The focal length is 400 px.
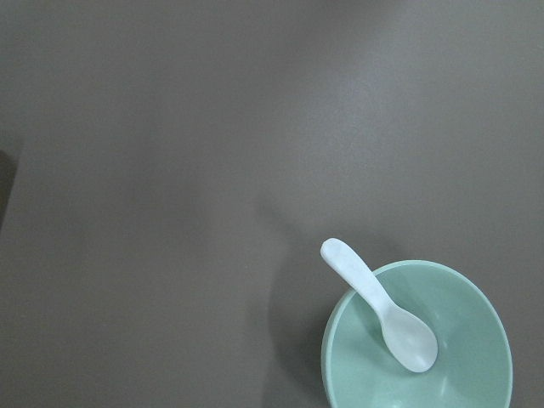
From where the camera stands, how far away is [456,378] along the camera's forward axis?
29.2cm

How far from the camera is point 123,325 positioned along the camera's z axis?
272 millimetres

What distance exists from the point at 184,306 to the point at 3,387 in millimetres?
120

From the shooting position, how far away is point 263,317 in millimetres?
295

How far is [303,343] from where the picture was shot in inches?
11.69

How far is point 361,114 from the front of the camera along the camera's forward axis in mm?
353

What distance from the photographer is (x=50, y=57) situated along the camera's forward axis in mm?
302

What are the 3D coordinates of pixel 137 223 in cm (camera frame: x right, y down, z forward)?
(-9.9, 1.2, 28.9)

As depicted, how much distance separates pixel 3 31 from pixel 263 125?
0.210 m

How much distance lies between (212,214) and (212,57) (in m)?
0.135

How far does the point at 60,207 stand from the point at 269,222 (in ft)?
0.495

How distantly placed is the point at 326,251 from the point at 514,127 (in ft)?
0.904

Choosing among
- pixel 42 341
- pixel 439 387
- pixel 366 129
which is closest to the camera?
pixel 42 341

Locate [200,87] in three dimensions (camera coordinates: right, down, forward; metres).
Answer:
(-0.059, -0.098, 0.324)

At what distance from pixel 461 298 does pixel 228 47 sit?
0.273 m

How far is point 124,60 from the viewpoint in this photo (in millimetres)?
315

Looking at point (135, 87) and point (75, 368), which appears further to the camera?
point (135, 87)

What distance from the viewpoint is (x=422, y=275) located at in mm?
283

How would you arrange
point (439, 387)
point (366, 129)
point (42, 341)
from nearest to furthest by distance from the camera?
1. point (42, 341)
2. point (439, 387)
3. point (366, 129)

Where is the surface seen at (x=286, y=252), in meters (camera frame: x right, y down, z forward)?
(0.011, 0.036, 0.310)

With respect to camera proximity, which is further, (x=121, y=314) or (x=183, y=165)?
(x=183, y=165)

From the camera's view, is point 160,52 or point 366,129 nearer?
point 160,52

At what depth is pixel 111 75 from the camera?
0.310 m
